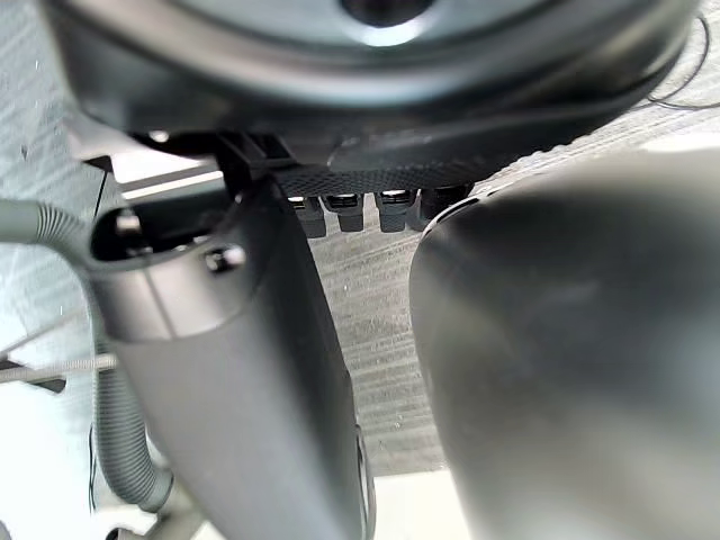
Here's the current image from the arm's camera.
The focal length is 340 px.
> Tell me the distance from the camera to the spot at pixel (545,275).
A. 8.7 centimetres B. 5.8 centimetres
B
> The spot at pixel (363,242) closer than the spot at pixel (89,479)?
A. Yes B. No
A
> Tell me the distance from the viewpoint to the spot at pixel (468,394).
A. 2.5 centimetres B. 1.6 centimetres C. 4.0 centimetres D. 6.5 centimetres
D
